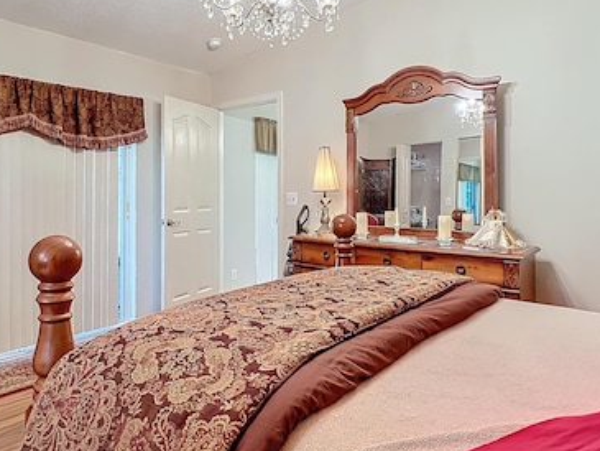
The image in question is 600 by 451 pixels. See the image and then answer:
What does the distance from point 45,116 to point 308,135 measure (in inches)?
77.2

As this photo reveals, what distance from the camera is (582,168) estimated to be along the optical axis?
9.17 feet

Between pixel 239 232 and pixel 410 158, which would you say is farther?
pixel 239 232

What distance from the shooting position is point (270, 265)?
5.76 meters

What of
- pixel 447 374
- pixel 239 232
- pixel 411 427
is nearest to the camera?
pixel 411 427

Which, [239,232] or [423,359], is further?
[239,232]

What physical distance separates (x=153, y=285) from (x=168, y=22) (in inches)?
85.4

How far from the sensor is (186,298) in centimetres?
430

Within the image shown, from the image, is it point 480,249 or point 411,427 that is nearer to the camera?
point 411,427

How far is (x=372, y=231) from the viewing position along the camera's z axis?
360 cm

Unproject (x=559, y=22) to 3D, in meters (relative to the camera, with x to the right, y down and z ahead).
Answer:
(1.53, -1.21, 2.82)

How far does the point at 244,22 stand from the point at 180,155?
201 cm

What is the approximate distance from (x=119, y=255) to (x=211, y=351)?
324 centimetres

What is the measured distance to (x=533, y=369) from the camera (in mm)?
1178

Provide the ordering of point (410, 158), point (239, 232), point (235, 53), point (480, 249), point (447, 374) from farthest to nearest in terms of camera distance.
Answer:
point (239, 232) > point (235, 53) > point (410, 158) > point (480, 249) > point (447, 374)

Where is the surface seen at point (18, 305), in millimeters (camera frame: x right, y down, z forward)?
(-1947, 542, 3358)

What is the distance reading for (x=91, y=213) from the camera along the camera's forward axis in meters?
3.74

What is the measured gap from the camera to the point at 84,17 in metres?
3.24

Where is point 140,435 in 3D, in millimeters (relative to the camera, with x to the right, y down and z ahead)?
(-292, 379, 904)

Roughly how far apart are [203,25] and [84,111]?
110 centimetres

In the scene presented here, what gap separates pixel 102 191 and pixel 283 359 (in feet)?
10.7

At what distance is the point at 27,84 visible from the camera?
3235 millimetres

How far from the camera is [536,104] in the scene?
9.60 feet
